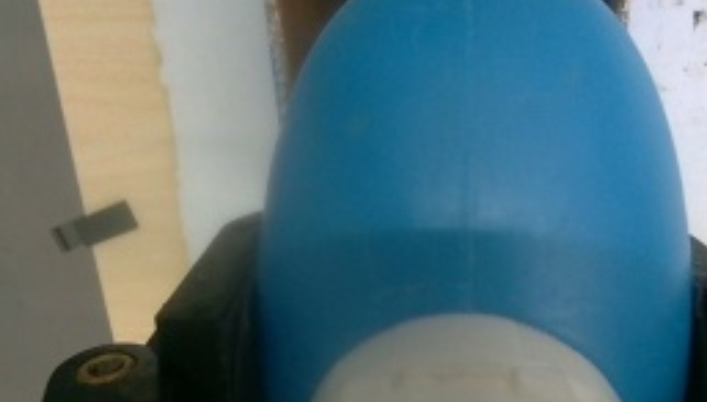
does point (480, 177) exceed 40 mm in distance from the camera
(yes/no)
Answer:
Yes
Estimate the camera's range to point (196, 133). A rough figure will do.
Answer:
The scene depth at point (196, 133) is 379 mm.
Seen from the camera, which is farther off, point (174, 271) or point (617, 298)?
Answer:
Looking at point (174, 271) and point (617, 298), the one further back is point (174, 271).
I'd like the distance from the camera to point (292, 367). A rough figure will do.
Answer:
Point (292, 367) is at a depth of 77 mm.
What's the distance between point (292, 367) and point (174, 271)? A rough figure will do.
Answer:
Between point (292, 367) and point (174, 271), the distance is 368 mm.
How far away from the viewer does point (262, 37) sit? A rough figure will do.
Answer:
From where the picture was taken, point (262, 37) is about 353 mm away.
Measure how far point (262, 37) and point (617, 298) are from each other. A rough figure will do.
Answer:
Going straight from point (262, 37) to point (617, 298) covers 314 mm.
